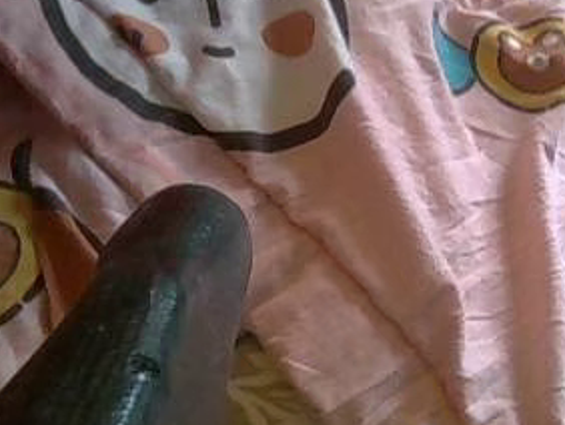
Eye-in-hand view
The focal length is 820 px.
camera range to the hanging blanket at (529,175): 433 mm
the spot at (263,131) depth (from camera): 410 mm
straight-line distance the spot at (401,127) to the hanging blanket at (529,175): 77 mm
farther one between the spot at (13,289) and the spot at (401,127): the spot at (401,127)
